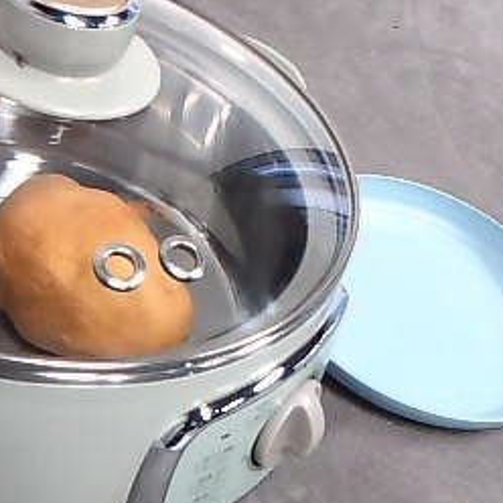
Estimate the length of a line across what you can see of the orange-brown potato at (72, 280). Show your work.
Actual span: about 6.5 cm
Opposite edges: (7, 317), (153, 234)
Span in the image = sqrt((153 - 7)^2 + (317 - 234)^2) = 168 px
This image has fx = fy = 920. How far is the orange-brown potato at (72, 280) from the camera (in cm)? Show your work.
Depth = focal length * actual span / span in the image = 920 * 6.5 / 168 = 35.6 cm
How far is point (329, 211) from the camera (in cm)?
37.1
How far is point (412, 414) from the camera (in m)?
0.482
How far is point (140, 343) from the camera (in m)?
0.347
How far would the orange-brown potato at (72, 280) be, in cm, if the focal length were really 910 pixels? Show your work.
Depth = focal length * actual span / span in the image = 910 * 6.5 / 168 = 35.2 cm
